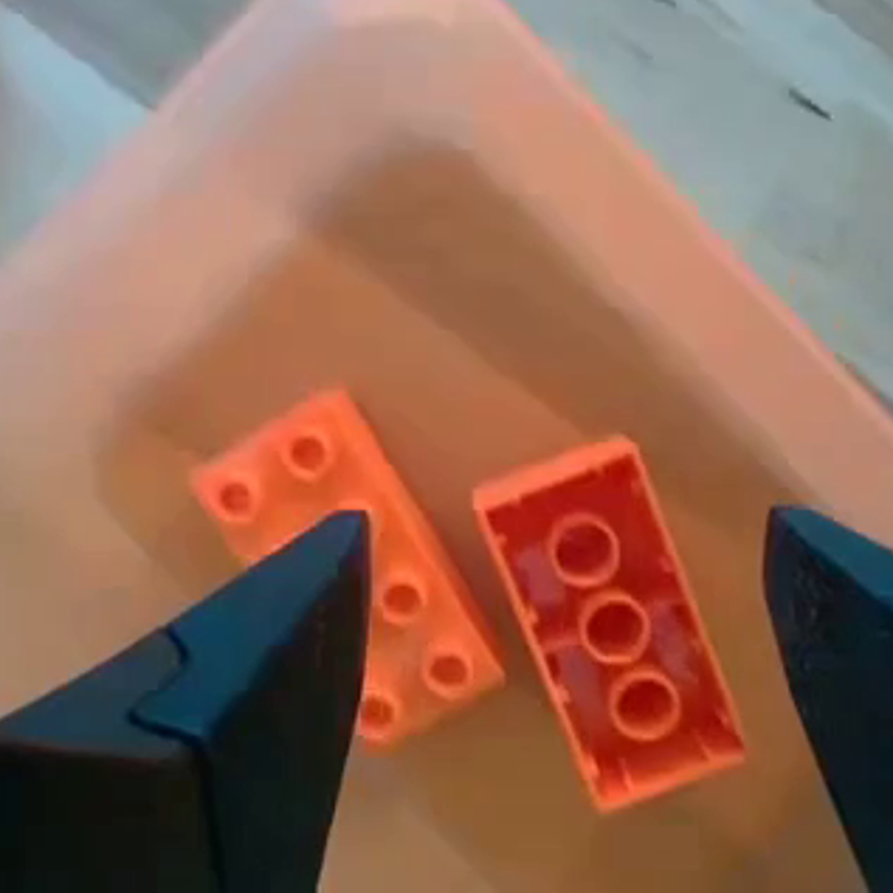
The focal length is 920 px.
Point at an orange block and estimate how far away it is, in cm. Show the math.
Position in the image: (570, 514)
Endpoints: (535, 652), (688, 594)
Size in pixels = √((688 - 535)² + (652 - 594)²) = 164 px
True size ≈ 2.8 cm
Distance from the camera = focal length · true size / size in pixels = 920 · 2.8 / 164 = 15.7 cm
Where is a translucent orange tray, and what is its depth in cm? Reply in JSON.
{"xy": [376, 221], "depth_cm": 19.1}
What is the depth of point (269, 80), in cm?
18.9
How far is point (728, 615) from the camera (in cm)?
19.7
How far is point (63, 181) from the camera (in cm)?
19.0
